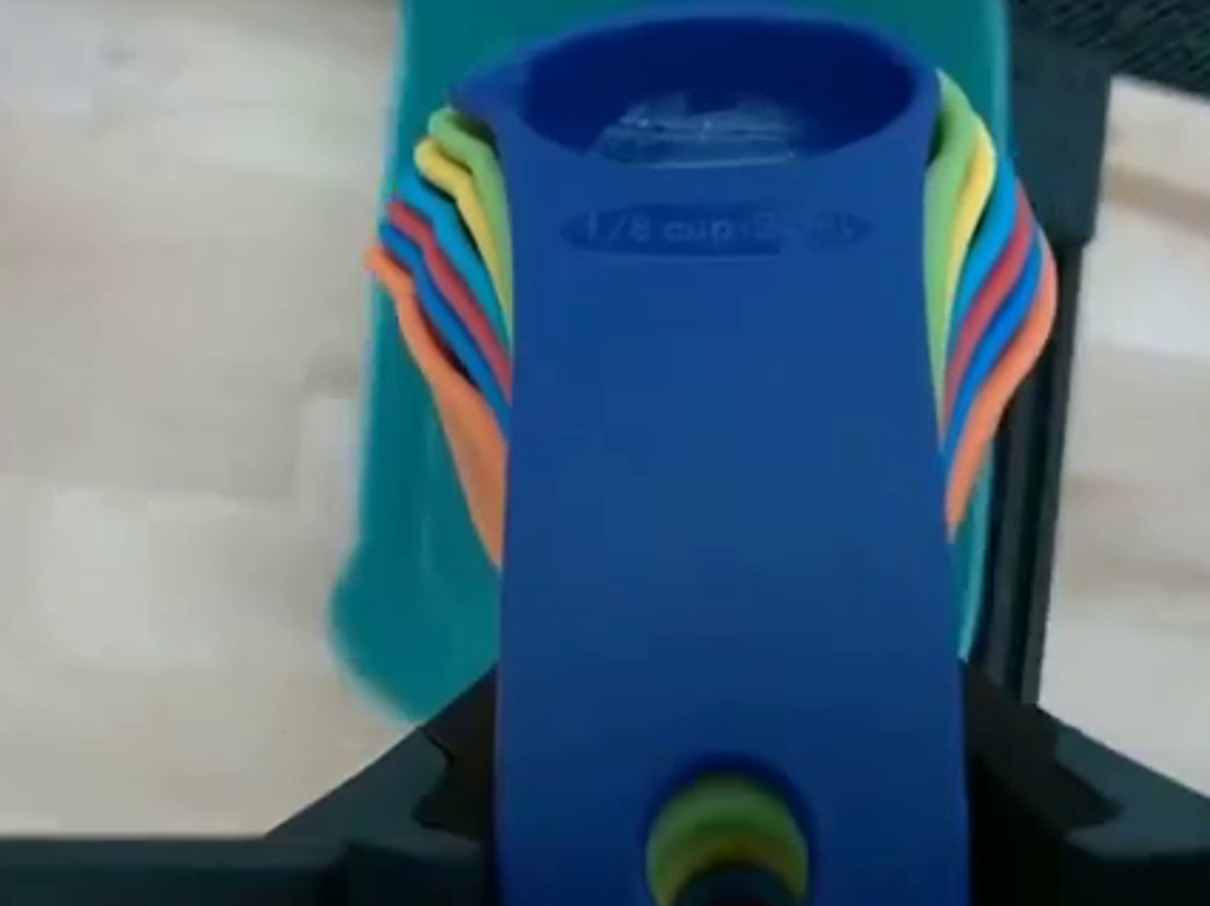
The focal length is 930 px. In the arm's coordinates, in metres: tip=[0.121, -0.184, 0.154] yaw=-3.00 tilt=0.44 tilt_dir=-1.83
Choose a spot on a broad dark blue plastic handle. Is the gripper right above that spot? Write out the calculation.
Broad dark blue plastic handle: pixel (733, 628)
Spot straight below the gripper: (542, 582)
Error right in the image ~ -0.010 m, ignoring height (the point only appears right of the landing spot because of the viewpoint)
Error up in the image ~ 0.007 m, ignoring height (the point only appears below the landing spot because of the viewpoint)
Image right, in the arm's axes = (cos(yaw), sin(yaw)) = (cos(-3.00), sin(-3.00)) = (-0.990, -0.141)
Image up, in the arm's axes = (-sin(yaw), cos(yaw)) = (0.141, -0.990)
Move = error right * image right + error up * image up = -0.010 * (-0.990, -0.141) + 0.007 * (0.141, -0.990) = (0.011, -0.006) m
Goal = tip + move = (0.121, -0.184) + (0.011, -0.006) = (0.132, -0.190) m
Distance to move = sqrt(0.011**2 + (-0.006)**2) = 0.013 m
Lined up (within 0.02 m)? 0.013 < 0.02, so yes
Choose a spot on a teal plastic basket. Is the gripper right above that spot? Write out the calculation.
Teal plastic basket: pixel (417, 588)
Spot straight below the gripper: (542, 582)
Error right in the image ~ -0.036 m
Error up in the image ~ -0.001 m
Image right, in the arm's axes = (cos(yaw), sin(yaw)) = (cos(-3.00), sin(-3.00)) = (-0.990, -0.141)
Image up, in the arm's axes = (-sin(yaw), cos(yaw)) = (0.141, -0.990)
Move = error right * image right + error up * image up = -0.036 * (-0.990, -0.141) + (-0.001) * (0.141, -0.990) = (0.035, 0.006) m
Goal = tip + move = (0.121, -0.184) + (0.035, 0.006) = (0.156, -0.178) m
Distance to move = sqrt(0.035**2 + 0.006**2) = 0.036 m
Lined up (within 0.02 m)? 0.036 >= 0.02, so no
